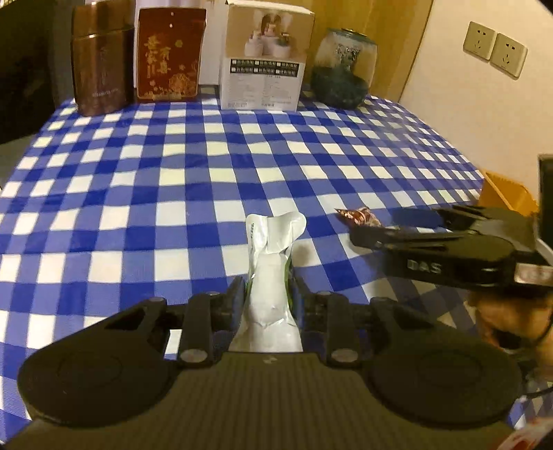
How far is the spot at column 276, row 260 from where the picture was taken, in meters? 0.153 meters
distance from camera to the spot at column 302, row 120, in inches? 15.8 inches
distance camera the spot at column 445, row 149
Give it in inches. 18.9 inches
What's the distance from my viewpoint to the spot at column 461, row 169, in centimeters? 42.3 centimeters
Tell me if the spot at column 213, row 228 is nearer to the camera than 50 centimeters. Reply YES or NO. YES
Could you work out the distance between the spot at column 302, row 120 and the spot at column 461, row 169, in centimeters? 35.4 centimeters
